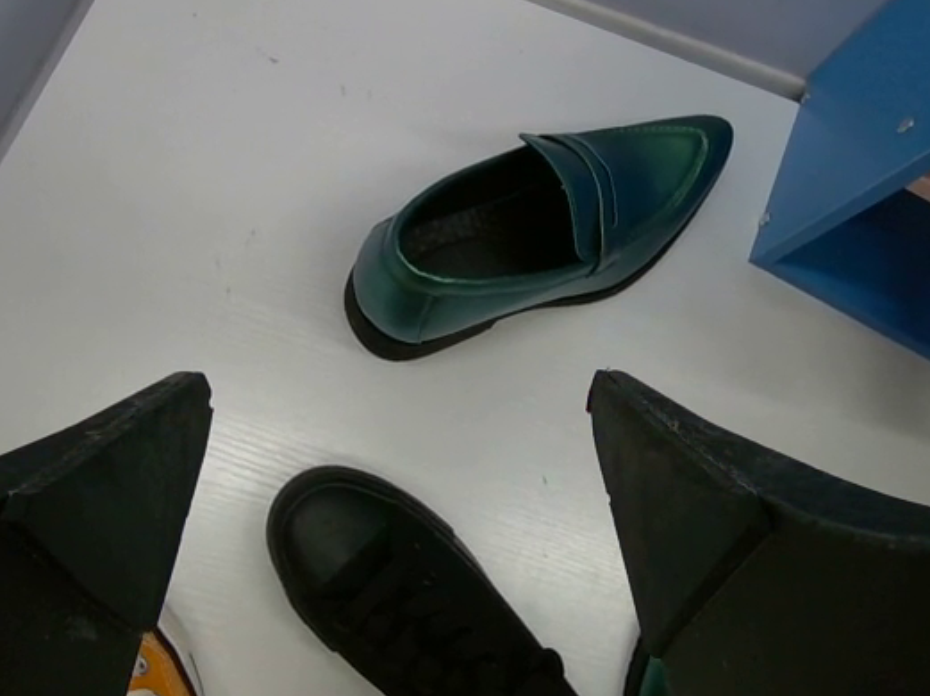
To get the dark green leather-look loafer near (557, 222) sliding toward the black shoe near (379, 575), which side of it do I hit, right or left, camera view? Right
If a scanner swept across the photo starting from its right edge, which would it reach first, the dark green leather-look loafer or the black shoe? The dark green leather-look loafer
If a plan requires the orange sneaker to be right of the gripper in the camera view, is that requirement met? No
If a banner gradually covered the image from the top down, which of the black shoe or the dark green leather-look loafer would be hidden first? The dark green leather-look loafer
